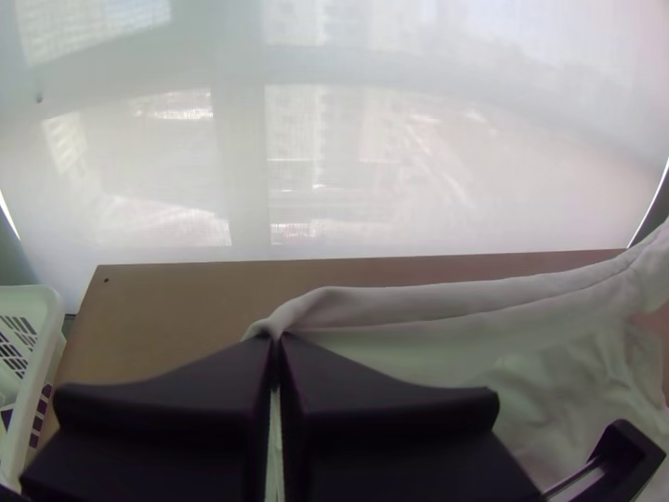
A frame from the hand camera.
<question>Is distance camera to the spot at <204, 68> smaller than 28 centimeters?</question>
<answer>No.</answer>
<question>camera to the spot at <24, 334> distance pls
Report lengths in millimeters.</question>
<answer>Seen from the camera, the spot at <24, 334> lies at a depth of 279 millimeters.</answer>
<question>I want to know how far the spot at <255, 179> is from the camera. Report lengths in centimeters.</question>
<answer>From where the picture was taken, the spot at <255, 179> is about 52.6 centimeters away.</answer>
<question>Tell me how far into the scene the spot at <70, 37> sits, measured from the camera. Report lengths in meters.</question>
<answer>The spot at <70, 37> lies at roughly 0.273 meters from the camera.</answer>
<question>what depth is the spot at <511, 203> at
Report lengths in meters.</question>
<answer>Seen from the camera, the spot at <511, 203> lies at a depth of 0.648 meters.</answer>
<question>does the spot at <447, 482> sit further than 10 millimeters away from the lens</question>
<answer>Yes.</answer>
